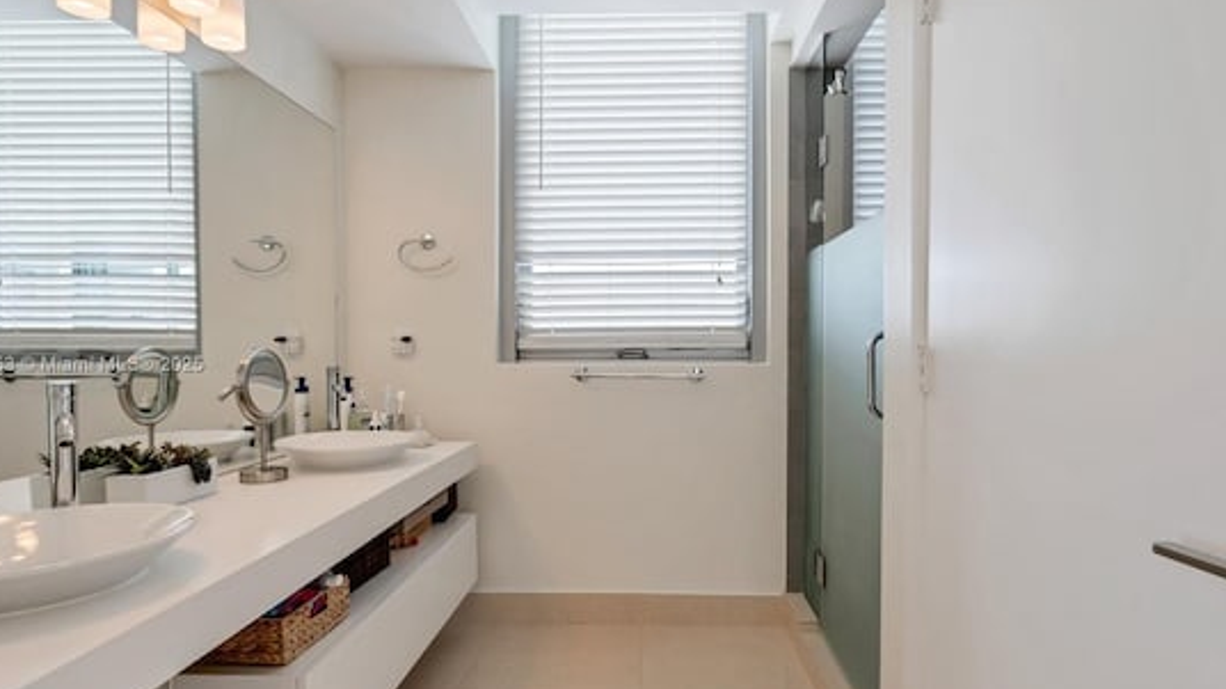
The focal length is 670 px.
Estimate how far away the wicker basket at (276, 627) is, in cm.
140.1
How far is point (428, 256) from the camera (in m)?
2.713
